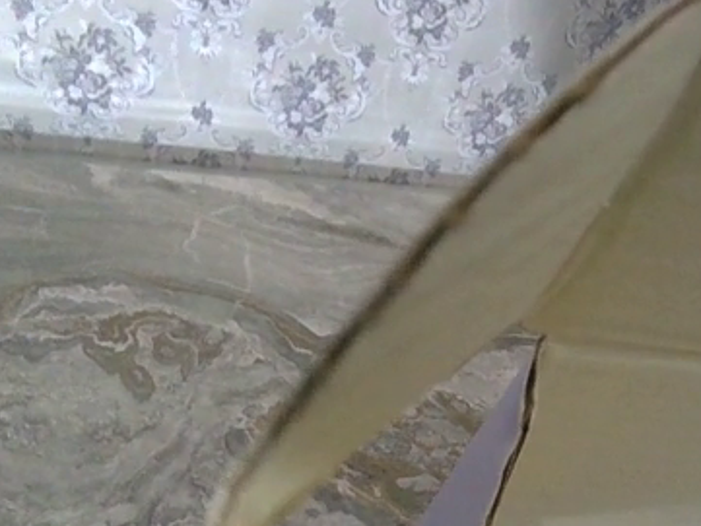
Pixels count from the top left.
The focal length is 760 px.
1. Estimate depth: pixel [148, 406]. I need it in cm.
28.3 cm.
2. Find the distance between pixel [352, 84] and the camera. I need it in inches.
17.5 in.
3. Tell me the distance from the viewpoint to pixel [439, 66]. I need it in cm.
44.5 cm.
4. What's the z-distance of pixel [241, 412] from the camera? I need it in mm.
289 mm.
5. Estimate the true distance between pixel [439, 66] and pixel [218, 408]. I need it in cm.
25.1 cm.
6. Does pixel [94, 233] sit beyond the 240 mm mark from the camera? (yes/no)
Yes.
